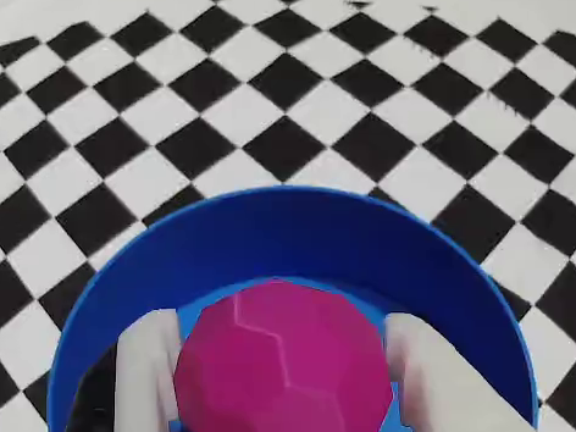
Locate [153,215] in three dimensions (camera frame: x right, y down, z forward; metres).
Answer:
(-0.040, 0.000, 0.197)

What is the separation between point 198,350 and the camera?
0.110 m

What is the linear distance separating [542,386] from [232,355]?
0.332 feet

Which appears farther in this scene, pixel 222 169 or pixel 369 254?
pixel 222 169

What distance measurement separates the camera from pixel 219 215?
0.513 feet

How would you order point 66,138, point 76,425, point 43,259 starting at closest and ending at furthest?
point 76,425 → point 43,259 → point 66,138

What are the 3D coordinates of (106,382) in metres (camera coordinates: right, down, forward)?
(-0.029, 0.026, 0.100)

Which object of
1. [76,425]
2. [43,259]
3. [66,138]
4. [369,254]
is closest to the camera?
[76,425]

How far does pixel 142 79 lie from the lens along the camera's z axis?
23.0 cm

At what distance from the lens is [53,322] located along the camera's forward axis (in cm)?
17.7

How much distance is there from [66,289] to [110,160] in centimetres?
4.8

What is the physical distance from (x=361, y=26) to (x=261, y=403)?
0.179 metres

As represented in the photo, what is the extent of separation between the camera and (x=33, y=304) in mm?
180

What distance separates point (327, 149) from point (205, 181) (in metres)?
0.039

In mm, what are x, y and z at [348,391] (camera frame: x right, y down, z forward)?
(9, 27, 102)

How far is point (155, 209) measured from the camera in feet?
0.651

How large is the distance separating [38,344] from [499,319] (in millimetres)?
122

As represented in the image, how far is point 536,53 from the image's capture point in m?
0.237

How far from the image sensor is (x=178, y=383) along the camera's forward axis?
113 mm

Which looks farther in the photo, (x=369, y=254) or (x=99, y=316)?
(x=369, y=254)

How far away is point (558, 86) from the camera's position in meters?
0.228

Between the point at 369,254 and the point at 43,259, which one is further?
the point at 43,259

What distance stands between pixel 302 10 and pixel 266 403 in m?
0.186
